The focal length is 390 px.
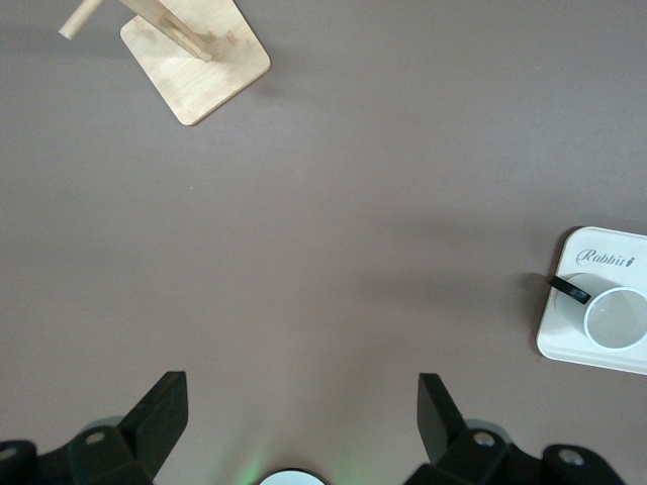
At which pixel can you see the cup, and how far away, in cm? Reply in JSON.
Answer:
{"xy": [615, 318], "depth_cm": 58.7}

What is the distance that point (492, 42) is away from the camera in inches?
21.66

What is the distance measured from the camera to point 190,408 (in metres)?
0.68

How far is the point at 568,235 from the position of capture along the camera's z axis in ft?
1.97

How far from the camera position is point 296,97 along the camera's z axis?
57.4 cm

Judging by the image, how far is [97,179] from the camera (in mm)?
607

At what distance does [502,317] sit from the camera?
629 mm

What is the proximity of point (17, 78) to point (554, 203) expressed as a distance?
0.83 meters

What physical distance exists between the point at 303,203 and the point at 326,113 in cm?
13.7

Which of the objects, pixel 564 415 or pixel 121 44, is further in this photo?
pixel 564 415

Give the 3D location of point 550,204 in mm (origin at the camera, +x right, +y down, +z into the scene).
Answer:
(340, -64, 592)

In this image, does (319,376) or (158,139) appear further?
(319,376)

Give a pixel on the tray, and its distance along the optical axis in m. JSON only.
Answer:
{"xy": [607, 254], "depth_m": 0.602}

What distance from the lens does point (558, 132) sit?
571 mm

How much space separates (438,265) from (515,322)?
161 mm

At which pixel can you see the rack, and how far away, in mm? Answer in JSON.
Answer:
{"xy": [196, 66], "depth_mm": 562}

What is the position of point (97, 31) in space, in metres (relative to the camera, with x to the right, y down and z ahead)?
(-0.334, -0.313, 0.565)

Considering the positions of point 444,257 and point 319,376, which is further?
point 319,376

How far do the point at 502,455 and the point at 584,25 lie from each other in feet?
2.14

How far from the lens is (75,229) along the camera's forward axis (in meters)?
0.62
